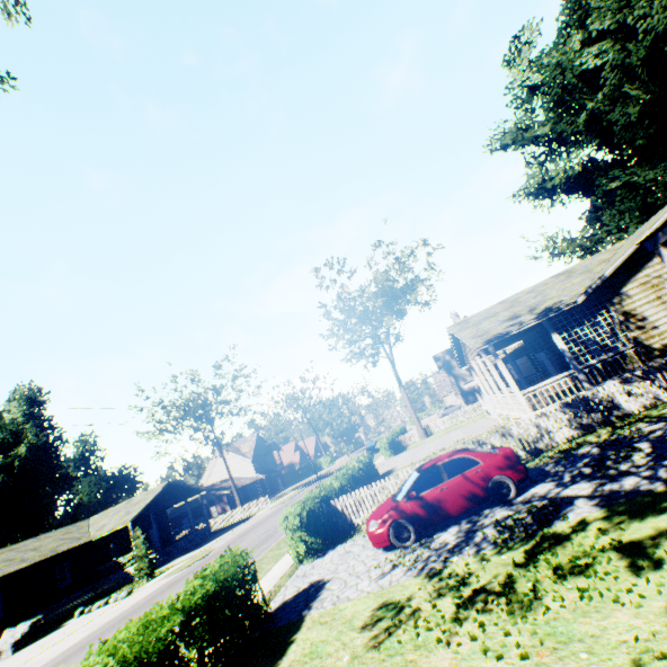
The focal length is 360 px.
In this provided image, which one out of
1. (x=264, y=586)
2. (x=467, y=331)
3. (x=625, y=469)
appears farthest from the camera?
(x=467, y=331)

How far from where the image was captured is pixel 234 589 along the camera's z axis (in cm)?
821

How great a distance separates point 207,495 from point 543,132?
2587 inches

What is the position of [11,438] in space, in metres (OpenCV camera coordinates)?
(-39.95, 13.05, 43.69)

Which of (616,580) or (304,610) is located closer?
(616,580)

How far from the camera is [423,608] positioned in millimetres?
6643

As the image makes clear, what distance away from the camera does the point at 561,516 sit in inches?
308

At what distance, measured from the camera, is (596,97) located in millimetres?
36940

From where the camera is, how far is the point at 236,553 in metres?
9.67

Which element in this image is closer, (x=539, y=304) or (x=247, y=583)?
(x=247, y=583)

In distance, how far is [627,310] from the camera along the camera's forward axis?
598 inches

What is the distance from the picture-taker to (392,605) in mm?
7240

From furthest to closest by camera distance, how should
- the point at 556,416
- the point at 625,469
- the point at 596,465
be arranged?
the point at 556,416 → the point at 596,465 → the point at 625,469

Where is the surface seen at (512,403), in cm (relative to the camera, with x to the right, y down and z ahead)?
(872, 344, 1796)

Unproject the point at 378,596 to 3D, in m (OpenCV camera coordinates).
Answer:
(0.95, 5.69, 7.89)

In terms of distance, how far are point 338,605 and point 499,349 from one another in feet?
69.7

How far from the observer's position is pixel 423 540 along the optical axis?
394 inches

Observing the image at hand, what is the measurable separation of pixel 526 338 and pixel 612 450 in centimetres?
1431

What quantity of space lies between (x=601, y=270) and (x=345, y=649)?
17.9m

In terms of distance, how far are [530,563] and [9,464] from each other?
55053mm

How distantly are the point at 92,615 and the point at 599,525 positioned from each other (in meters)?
28.1

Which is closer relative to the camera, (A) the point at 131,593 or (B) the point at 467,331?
(B) the point at 467,331

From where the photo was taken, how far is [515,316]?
17.3m
